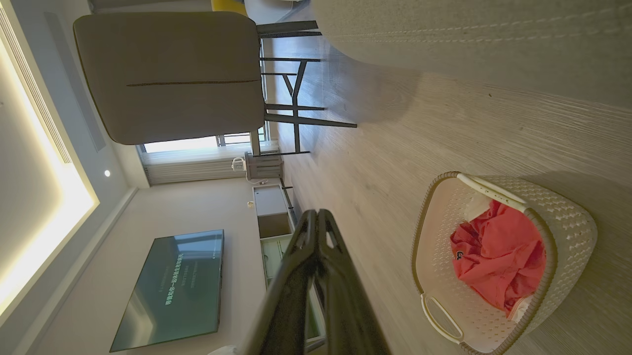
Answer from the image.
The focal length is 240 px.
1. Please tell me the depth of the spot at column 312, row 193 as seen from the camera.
215.3 centimeters.
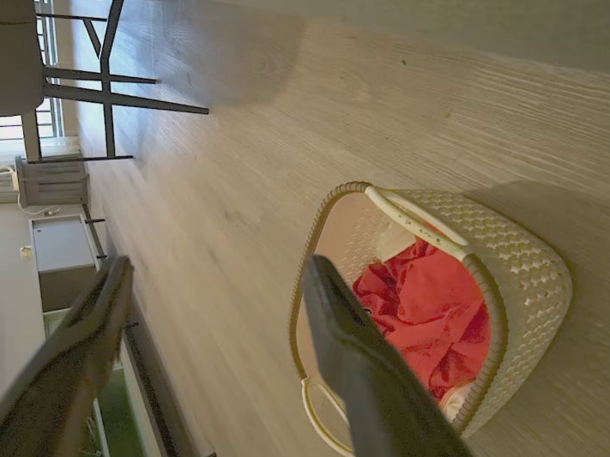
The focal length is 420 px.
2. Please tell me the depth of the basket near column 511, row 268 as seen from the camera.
37.9 centimeters.
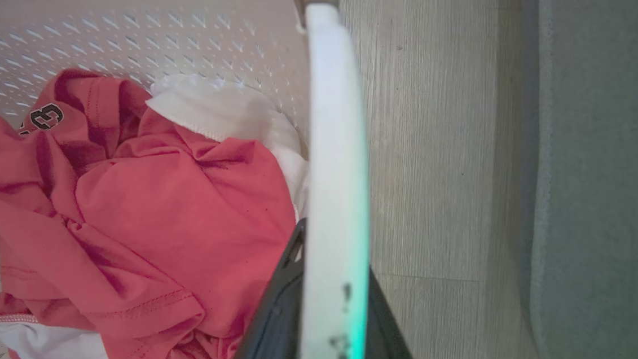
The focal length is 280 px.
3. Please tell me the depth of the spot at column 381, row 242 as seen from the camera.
32.6 centimeters.
